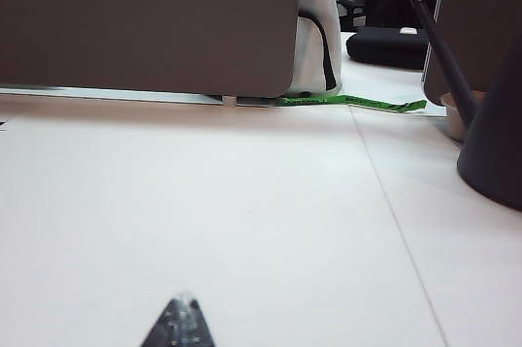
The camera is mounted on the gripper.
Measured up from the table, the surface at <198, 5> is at 16.3 centimeters.
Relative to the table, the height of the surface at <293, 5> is 16.7 centimeters.
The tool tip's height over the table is 17.8 centimeters.
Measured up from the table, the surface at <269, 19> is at 14.5 centimeters.
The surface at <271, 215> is 0.0 centimeters above the table.
